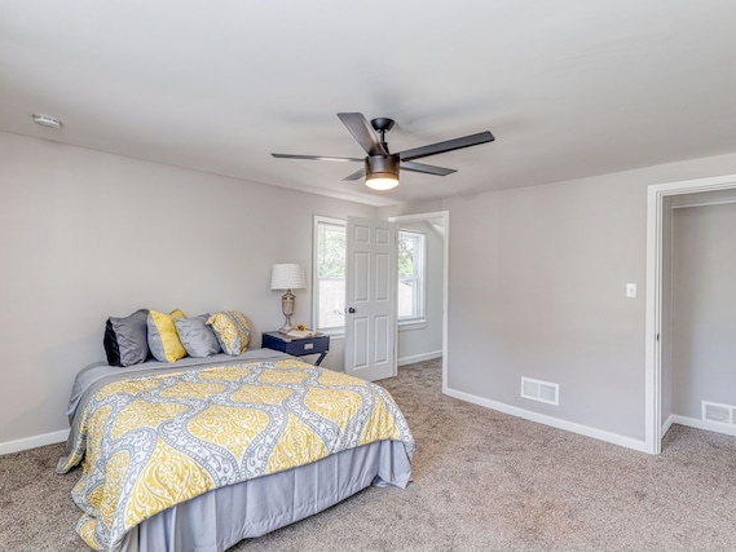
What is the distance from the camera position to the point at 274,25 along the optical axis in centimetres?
160

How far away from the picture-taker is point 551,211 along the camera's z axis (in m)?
3.92

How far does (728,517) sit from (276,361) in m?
3.06

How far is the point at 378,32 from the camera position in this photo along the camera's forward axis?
1.63m

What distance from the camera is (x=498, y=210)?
4314 millimetres

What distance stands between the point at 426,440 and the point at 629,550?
5.15 feet

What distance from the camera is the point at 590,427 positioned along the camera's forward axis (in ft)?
11.9

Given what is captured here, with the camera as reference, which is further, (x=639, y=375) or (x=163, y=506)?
(x=639, y=375)

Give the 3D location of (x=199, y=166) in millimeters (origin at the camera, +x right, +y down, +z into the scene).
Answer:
(-1537, -1004, 3727)

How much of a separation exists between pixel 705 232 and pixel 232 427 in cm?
449

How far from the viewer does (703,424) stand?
386cm

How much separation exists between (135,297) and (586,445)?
402cm

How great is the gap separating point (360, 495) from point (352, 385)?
2.16ft

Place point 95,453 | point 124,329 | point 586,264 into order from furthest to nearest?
point 586,264
point 124,329
point 95,453

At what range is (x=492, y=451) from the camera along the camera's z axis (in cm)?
321

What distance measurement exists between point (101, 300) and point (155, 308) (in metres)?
0.42

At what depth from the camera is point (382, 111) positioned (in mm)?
2354

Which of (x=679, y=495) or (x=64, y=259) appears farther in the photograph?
(x=64, y=259)

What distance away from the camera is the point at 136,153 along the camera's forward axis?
3353 millimetres

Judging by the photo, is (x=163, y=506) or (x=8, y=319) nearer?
(x=163, y=506)

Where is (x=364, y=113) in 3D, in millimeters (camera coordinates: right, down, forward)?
(-23, -948, 2371)

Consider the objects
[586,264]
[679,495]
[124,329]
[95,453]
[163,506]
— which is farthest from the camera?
[586,264]

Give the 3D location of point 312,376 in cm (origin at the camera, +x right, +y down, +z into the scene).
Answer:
(-38, 70, 281)
